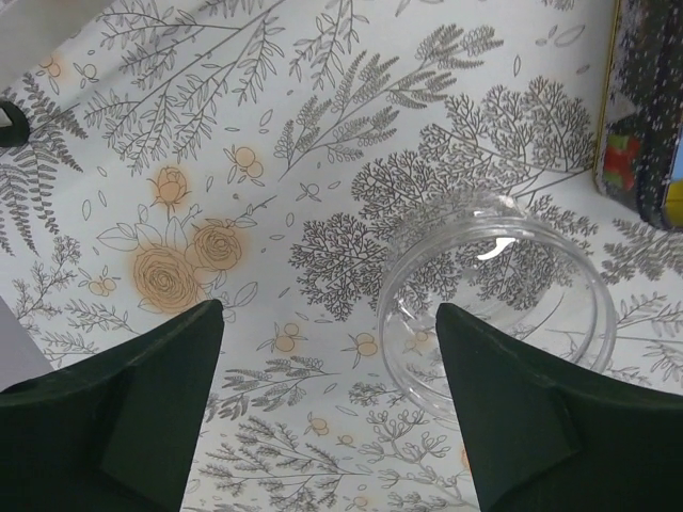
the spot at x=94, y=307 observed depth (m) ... 0.26
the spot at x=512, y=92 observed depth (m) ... 0.17
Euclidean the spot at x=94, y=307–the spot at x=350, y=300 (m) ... 0.16
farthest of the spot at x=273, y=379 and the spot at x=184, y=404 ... spot at x=273, y=379
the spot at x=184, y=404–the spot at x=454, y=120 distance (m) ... 0.15
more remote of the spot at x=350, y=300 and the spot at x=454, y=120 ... spot at x=350, y=300
